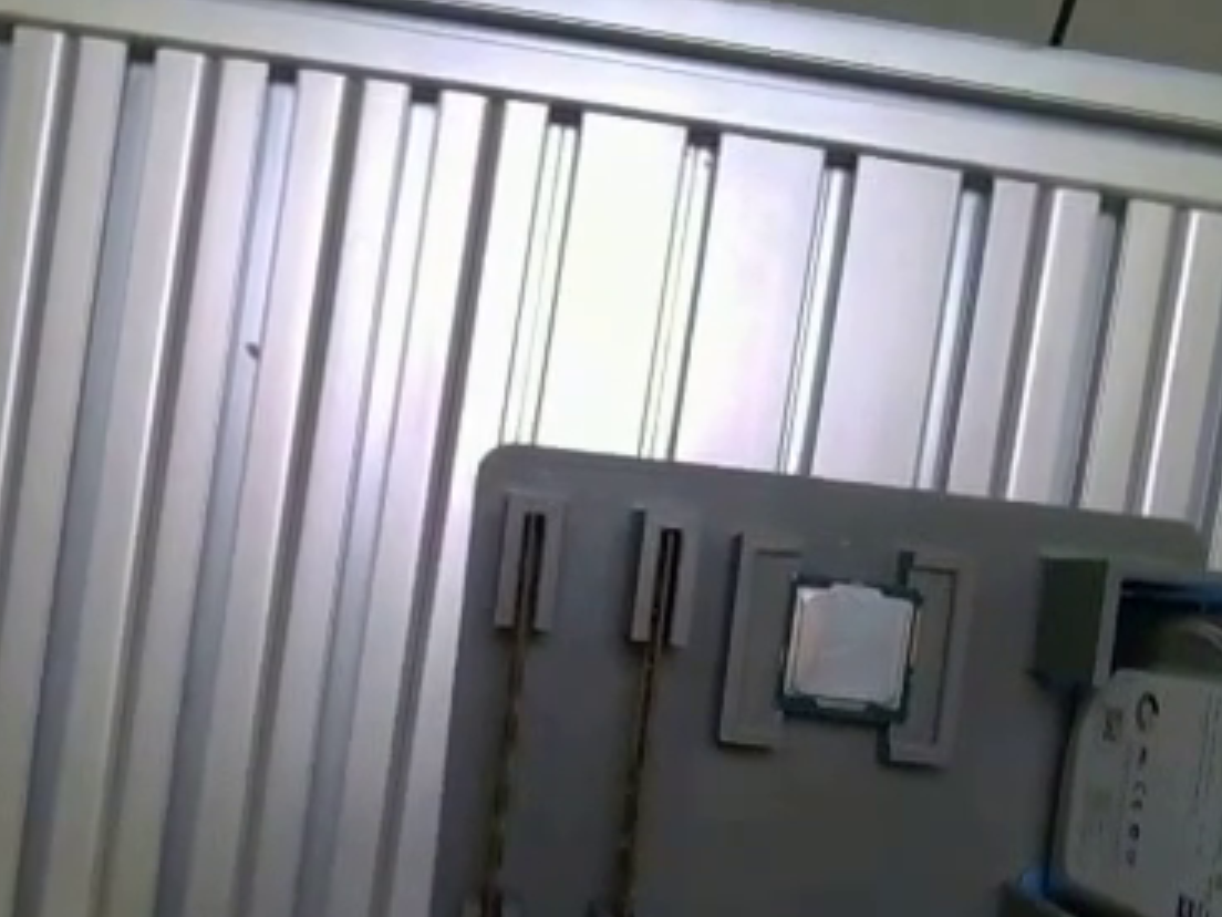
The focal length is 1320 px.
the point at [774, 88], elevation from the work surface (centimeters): 0
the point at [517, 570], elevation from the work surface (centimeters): 3
